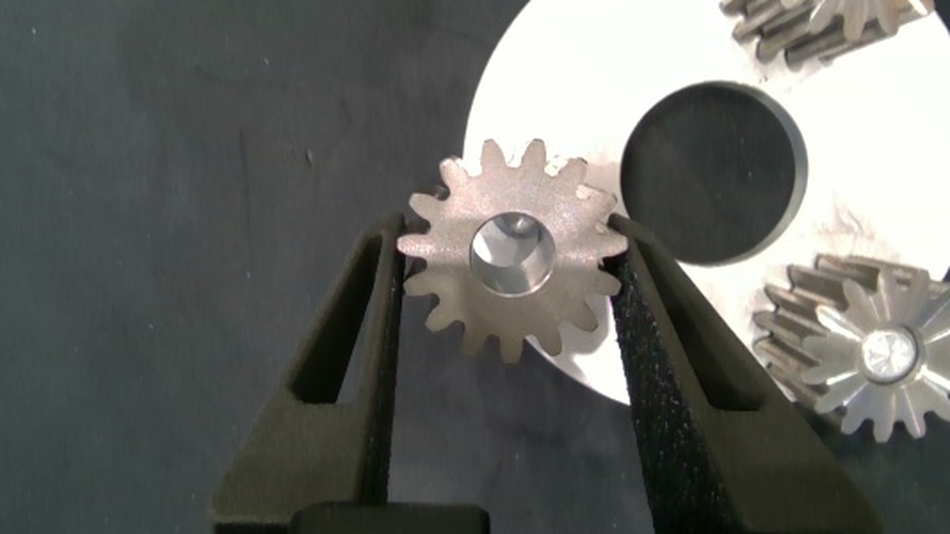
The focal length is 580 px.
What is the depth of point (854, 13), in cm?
13.4
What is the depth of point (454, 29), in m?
0.168
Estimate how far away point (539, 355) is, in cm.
17.8
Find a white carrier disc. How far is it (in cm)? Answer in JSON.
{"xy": [918, 162], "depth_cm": 16.0}
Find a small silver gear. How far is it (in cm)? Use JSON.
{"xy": [513, 308], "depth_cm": 10.7}
